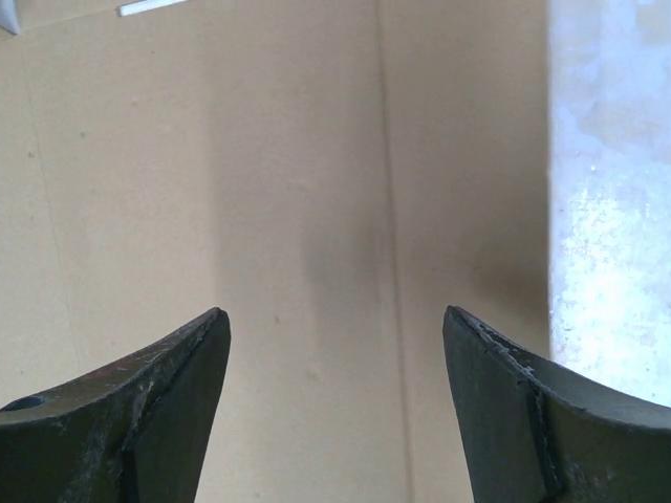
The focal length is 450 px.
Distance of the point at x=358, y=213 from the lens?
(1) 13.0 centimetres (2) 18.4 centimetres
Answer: 2
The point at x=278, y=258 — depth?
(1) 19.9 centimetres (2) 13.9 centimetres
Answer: 1
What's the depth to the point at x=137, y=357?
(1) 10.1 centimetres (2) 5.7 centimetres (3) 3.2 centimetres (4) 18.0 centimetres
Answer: 1
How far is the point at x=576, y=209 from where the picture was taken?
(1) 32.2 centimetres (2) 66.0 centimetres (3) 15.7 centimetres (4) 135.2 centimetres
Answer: 3
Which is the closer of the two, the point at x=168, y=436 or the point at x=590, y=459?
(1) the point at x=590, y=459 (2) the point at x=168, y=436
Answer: 1
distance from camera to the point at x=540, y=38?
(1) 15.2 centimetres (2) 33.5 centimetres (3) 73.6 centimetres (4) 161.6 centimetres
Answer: 1
